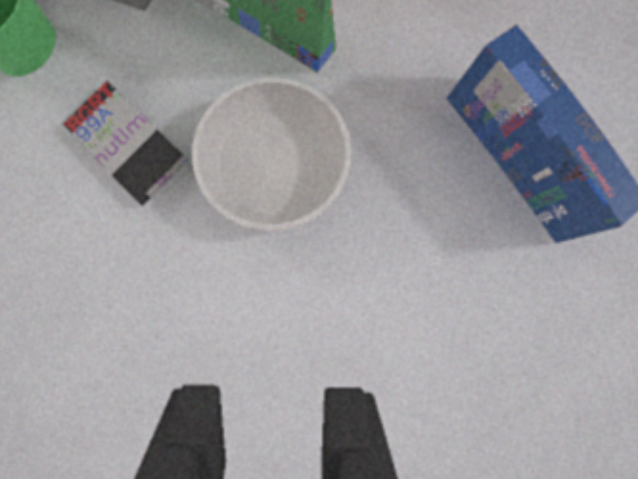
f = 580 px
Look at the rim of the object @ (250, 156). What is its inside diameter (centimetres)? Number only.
8
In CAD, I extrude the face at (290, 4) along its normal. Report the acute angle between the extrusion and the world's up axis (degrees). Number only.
90
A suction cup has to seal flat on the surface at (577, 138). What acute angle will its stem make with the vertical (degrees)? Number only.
1
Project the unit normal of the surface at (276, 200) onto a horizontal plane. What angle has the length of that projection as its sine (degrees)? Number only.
0
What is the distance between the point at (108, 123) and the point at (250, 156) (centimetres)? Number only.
9
